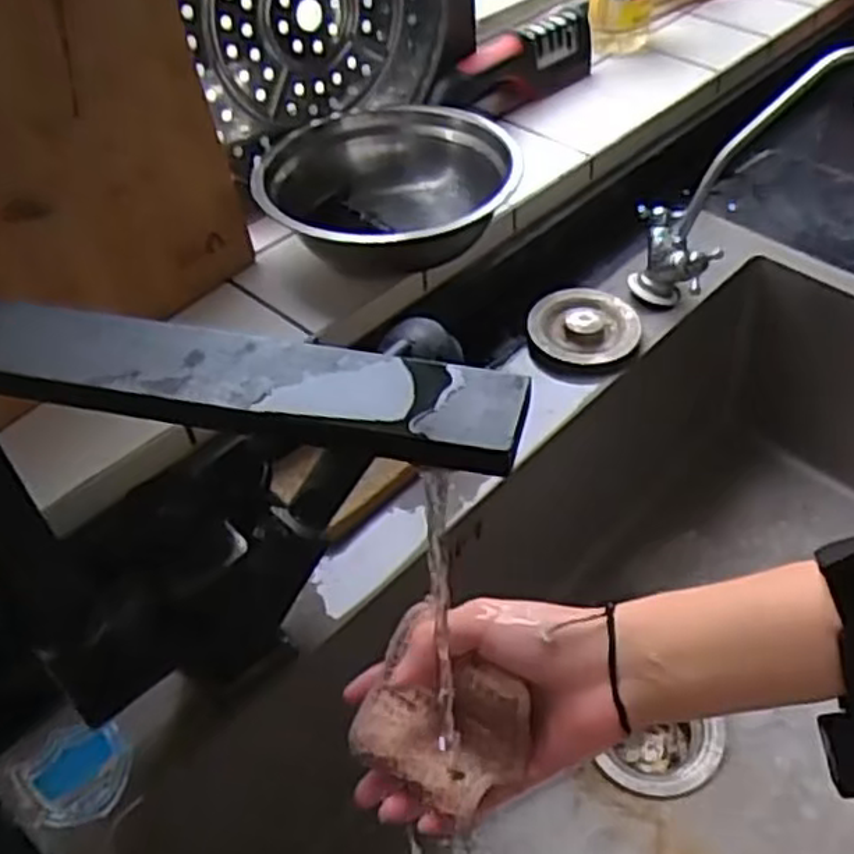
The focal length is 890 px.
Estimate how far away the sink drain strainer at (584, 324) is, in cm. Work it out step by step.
Opposite edges: (526, 329), (643, 329)
True size ≈ 9.1 cm
Apparent size = 643 - 526 = 117 px
Distance from the camera = focal length * true size / apparent size = 890 * 9.1 / 117 = 69.2 cm
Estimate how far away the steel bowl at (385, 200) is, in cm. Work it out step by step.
Opposite edges: (256, 205), (521, 164)
True size ≈ 19.4 cm
Apparent size = sqrt((521 - 256)^2 + (205 - 164)^2) = 268 px
Distance from the camera = focal length * true size / apparent size = 890 * 19.4 / 268 = 64.4 cm
